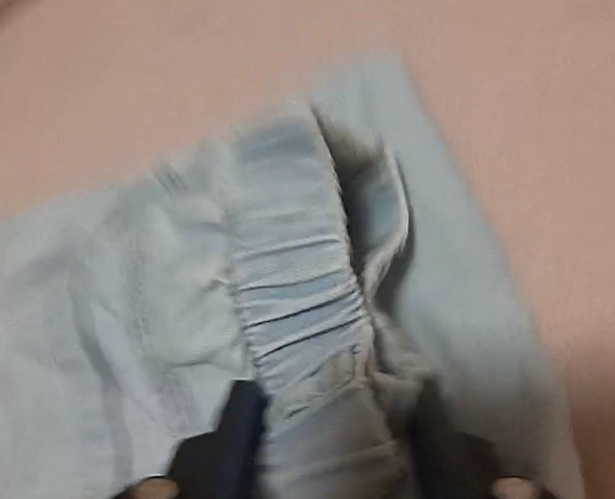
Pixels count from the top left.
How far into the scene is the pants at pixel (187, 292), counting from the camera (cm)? 16.0 cm
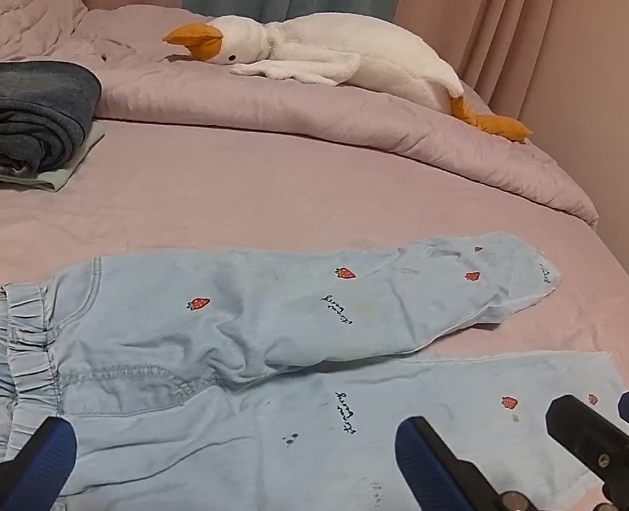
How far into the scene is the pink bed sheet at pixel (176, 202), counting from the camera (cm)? 42.4 cm
